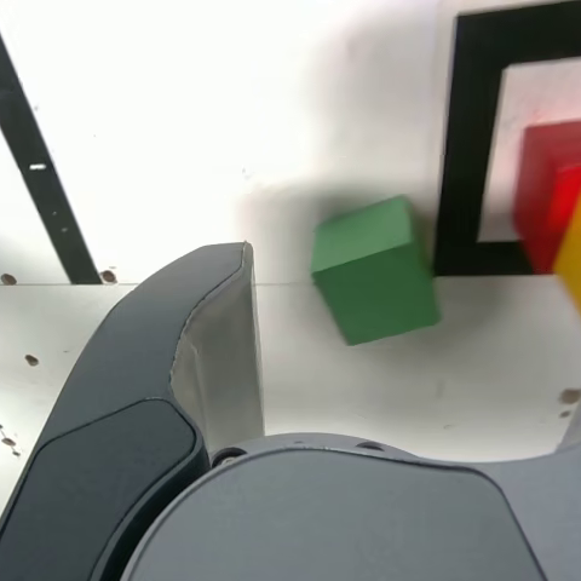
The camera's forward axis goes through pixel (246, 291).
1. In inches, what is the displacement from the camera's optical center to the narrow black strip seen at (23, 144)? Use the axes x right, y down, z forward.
-4.0, -2.7, 8.5
